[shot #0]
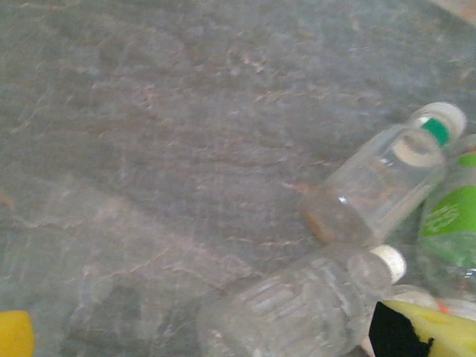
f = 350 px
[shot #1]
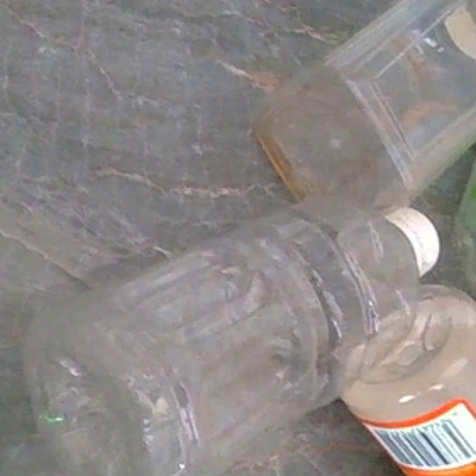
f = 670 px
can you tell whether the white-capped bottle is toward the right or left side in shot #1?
Left
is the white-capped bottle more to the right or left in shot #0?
Right
